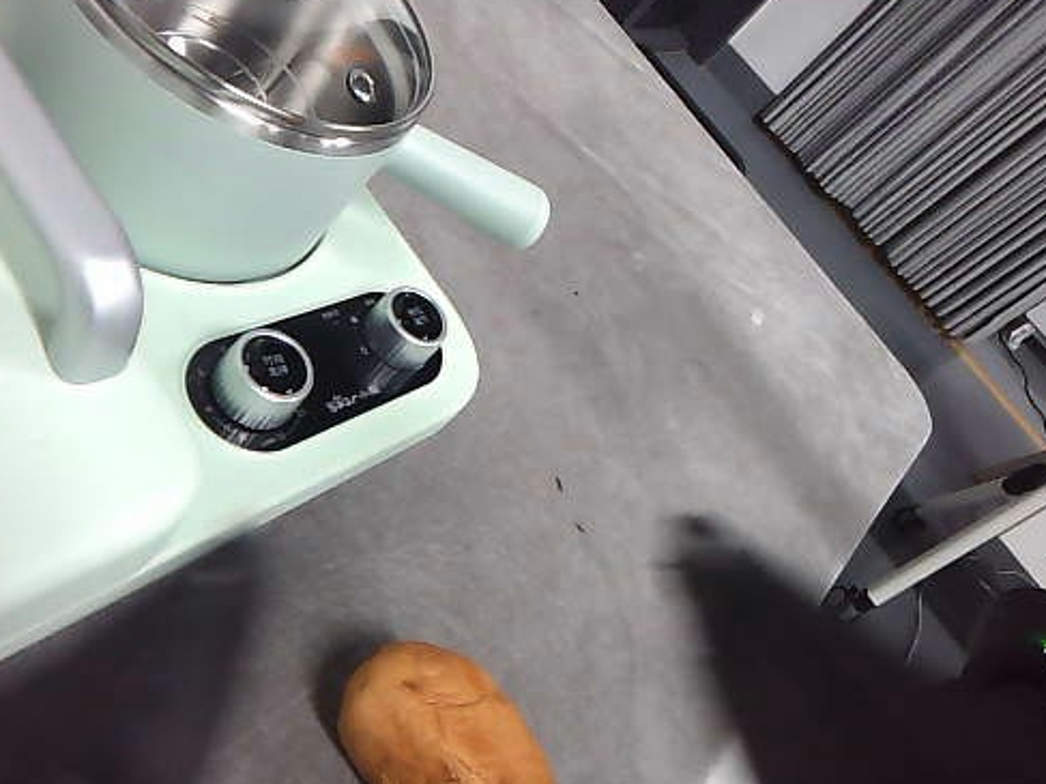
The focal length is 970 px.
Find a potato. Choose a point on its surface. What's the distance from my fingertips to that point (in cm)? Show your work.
Where the fingertips would meet: at (481, 549), depth ~ 12.3 cm
Potato: at (447, 735), depth ~ 36.0 cm
Forward = object depth - fingertip depth = 36.0 - 12.3 = 23.7 cm
Right of the fingertips ~ -1.1 cm
Down from the fingertips ~ 12.6 cm
Distance = sqrt(forward**2 + right**2 + down**2) = sqrt(23.7**2 + (-1.1)**2 + 12.6**2) = 26.9 cm
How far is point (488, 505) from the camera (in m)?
0.49
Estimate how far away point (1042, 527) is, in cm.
177.7
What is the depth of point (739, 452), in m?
0.66
